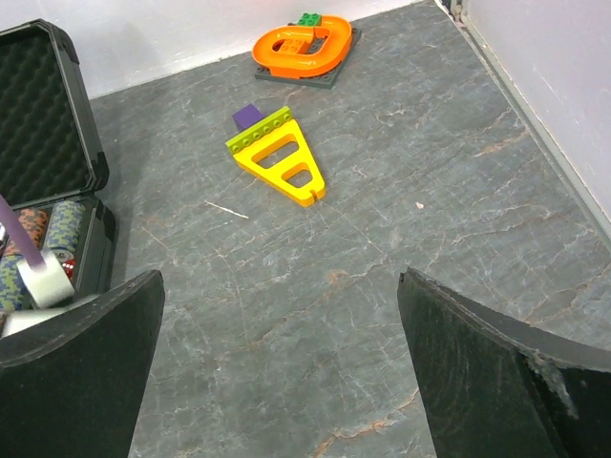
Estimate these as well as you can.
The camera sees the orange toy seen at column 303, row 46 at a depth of 622 mm.
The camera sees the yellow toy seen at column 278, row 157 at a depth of 539 mm.
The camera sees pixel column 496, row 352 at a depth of 83 mm.
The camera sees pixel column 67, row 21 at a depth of 617 mm.
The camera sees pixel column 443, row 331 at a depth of 109 mm.
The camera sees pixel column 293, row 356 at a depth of 403 mm.
